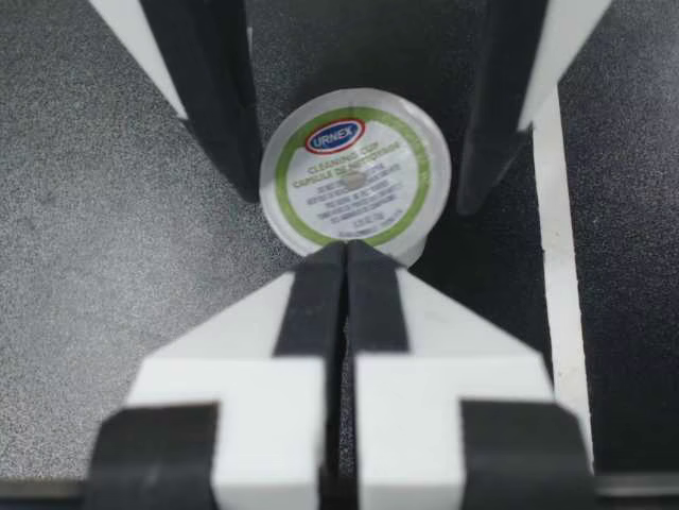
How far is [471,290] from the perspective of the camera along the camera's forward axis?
7.99 inches

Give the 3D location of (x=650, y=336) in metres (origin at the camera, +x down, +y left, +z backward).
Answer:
(0.020, -0.089, -0.192)

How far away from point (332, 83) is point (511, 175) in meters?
0.068

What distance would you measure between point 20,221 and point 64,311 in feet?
0.125

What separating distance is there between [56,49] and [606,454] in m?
0.231

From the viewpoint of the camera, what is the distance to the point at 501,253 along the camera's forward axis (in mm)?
205

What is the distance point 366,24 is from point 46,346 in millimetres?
152

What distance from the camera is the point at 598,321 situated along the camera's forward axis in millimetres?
195

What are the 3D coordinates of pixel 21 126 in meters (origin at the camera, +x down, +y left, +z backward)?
(-0.050, 0.113, -0.243)

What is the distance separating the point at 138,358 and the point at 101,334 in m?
0.015

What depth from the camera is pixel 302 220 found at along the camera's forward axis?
0.178 metres

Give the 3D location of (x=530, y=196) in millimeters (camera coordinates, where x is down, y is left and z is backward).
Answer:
(-21, -60, -209)

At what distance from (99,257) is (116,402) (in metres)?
0.048

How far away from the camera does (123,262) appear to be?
221 mm

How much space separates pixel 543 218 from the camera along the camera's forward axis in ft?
0.676

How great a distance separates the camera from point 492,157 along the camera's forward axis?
0.133 meters

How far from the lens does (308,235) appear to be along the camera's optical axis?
17.6 cm

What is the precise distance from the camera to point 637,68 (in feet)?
0.705
